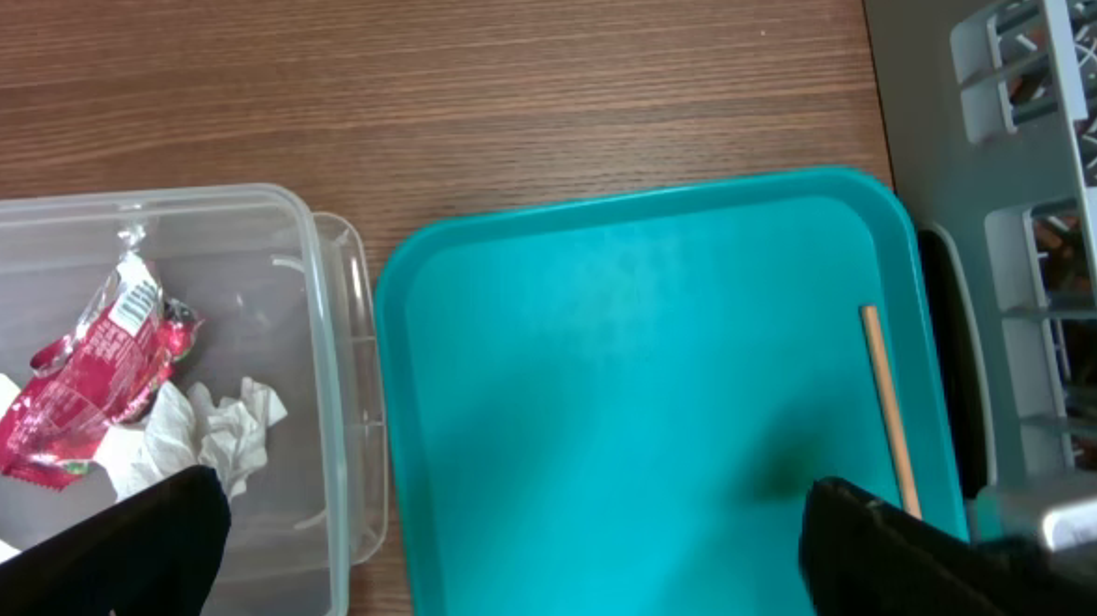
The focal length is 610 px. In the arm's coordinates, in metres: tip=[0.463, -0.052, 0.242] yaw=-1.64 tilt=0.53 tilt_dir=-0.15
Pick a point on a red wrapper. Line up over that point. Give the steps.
Red wrapper: at (101, 370)
Where the gripper would land: (491, 377)
Error right in the image ≈ -0.194 m
Error up in the image ≈ 0.004 m
Image right, in the arm's axes = (cos(yaw), sin(yaw)) = (cos(-1.64), sin(-1.64)) = (-0.069, -0.998)
Image up, in the arm's axes = (-sin(yaw), cos(yaw)) = (0.998, -0.069)
Move = error right × image right + error up × image up = -0.194 × (-0.069, -0.998) + 0.004 × (0.998, -0.069) = (0.017, 0.193) m
Target = tip + move = (0.463, -0.052) + (0.017, 0.193) = (0.480, 0.141) m
Length of the move = √(0.017² + 0.193²) = 0.194 m
Lined up before the move (within 0.02 m)? 0.194 ≥ 0.02, so no
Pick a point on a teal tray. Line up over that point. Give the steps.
Teal tray: at (633, 396)
Where the gripper would land: (491, 377)
Error right in the image ≈ 0.079 m
Error up in the image ≈ -0.010 m
Image right, in the arm's axes = (cos(yaw), sin(yaw)) = (cos(-1.64), sin(-1.64)) = (-0.069, -0.998)
Image up, in the arm's axes = (-sin(yaw), cos(yaw)) = (0.998, -0.069)
Move = error right × image right + error up × image up = 0.079 × (-0.069, -0.998) + (-0.010) × (0.998, -0.069) = (-0.015, -0.078) m
Target = tip + move = (0.463, -0.052) + (-0.015, -0.078) = (0.448, -0.130) m
Length of the move = √((-0.015)² + (-0.078)²) = 0.079 m
Lined up before the move (within 0.02 m)? 0.079 ≥ 0.02, so no
